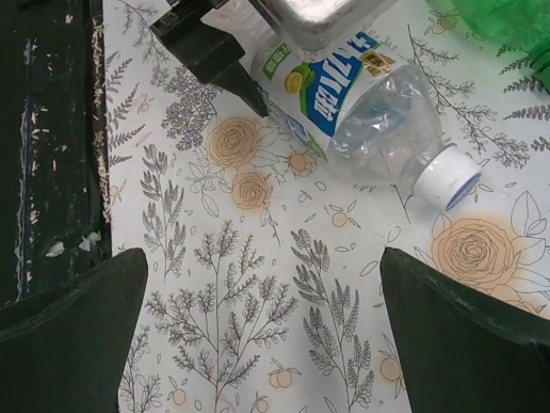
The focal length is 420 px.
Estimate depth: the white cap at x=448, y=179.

8.0 inches or so.

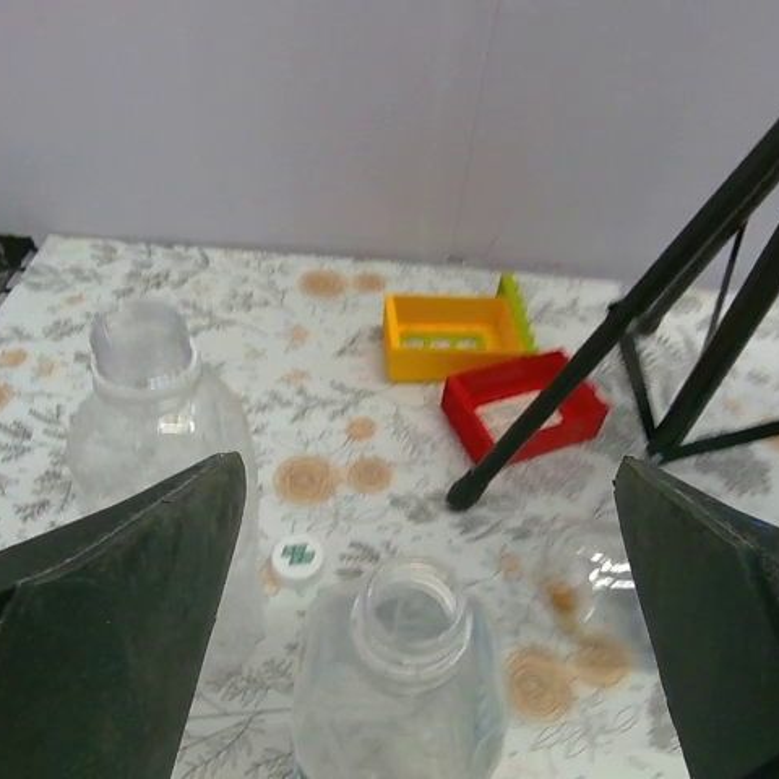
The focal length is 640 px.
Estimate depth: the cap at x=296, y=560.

14.1 inches or so.

